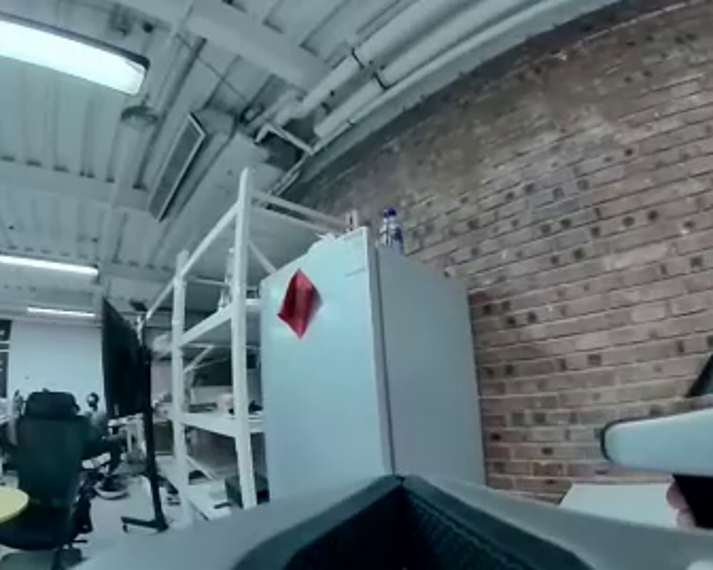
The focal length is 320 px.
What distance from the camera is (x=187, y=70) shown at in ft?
5.278

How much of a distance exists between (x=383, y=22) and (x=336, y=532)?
196.0 centimetres

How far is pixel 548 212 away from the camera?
3.226 feet

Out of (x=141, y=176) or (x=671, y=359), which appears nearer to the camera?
(x=671, y=359)

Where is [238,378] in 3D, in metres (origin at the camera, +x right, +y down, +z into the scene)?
(-0.393, 0.301, 1.013)

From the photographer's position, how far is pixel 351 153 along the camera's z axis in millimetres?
1861

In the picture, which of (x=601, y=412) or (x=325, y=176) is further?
(x=325, y=176)

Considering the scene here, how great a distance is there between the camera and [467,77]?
1.330m

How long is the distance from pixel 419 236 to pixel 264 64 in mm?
1157

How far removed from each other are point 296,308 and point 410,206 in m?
0.834

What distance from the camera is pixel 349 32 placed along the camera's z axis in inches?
58.66

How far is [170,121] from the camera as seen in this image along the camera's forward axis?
1.957 meters

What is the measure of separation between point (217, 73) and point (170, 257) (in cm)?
225.8

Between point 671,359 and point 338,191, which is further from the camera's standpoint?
point 338,191

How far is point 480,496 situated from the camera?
81 mm

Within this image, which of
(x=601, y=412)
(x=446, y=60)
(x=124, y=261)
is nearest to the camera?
(x=601, y=412)

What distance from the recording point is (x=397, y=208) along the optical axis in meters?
1.506

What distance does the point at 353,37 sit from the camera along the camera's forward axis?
1.302 metres

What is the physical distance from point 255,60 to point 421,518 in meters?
1.860

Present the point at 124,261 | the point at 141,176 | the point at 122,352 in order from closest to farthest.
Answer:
the point at 122,352 → the point at 141,176 → the point at 124,261

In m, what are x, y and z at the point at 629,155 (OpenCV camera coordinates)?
(0.864, -0.449, 0.797)

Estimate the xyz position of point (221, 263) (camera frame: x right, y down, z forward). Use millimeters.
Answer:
(-769, -128, 1800)

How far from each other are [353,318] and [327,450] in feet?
1.100
